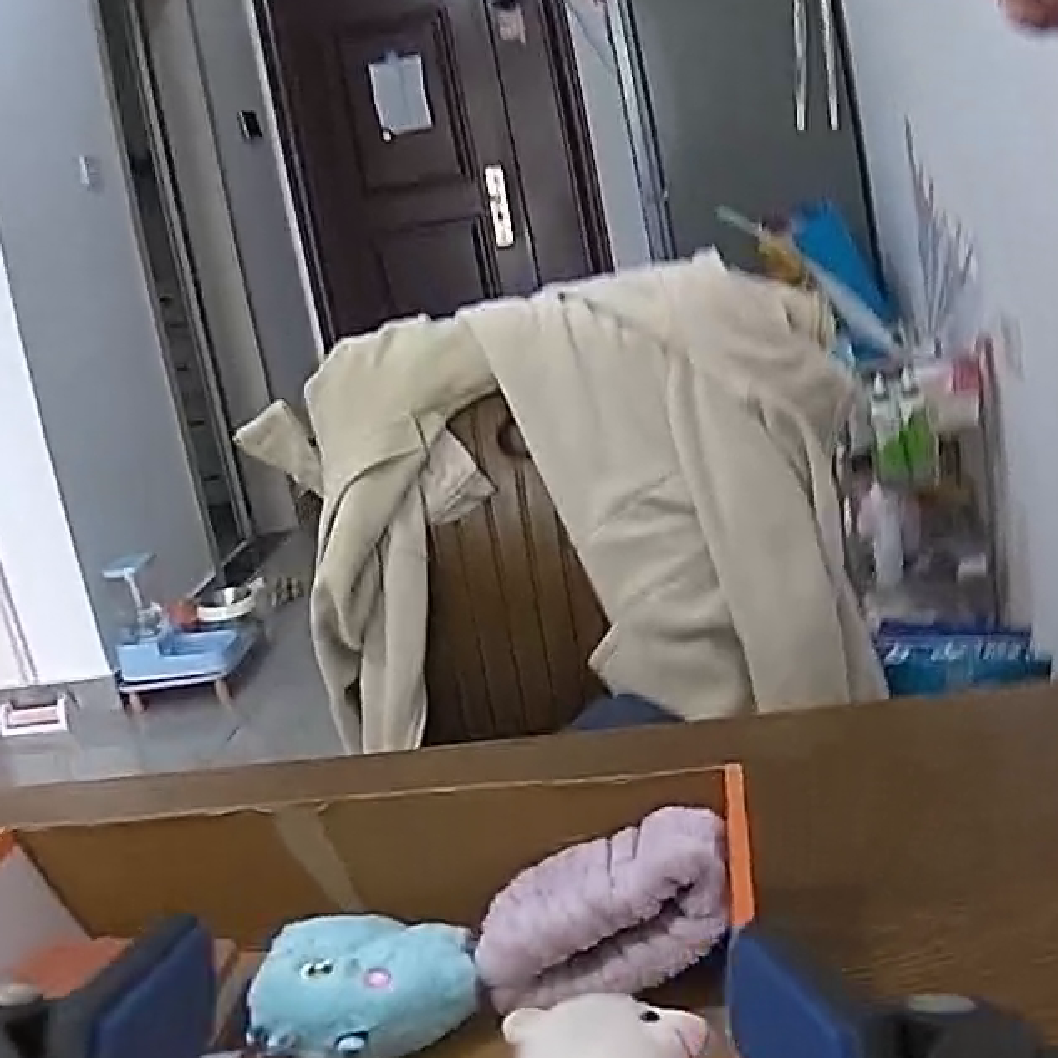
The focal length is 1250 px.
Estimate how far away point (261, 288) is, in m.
4.342
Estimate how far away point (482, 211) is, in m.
4.575
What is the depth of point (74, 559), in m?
2.911
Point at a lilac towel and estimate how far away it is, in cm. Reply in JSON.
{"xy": [615, 916], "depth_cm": 43.5}
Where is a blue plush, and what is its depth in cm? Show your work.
Pixel: (346, 991)
Edge pixels: (248, 991), (477, 991)
Size in pixels = 477 − 248 = 229 px
Real size ≈ 8.5 cm
Depth = focal length × real size ÷ size in pixels = 1250 × 8.5 ÷ 229 = 46.4 cm
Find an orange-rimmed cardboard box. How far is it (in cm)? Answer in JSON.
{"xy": [438, 848], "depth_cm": 50.3}
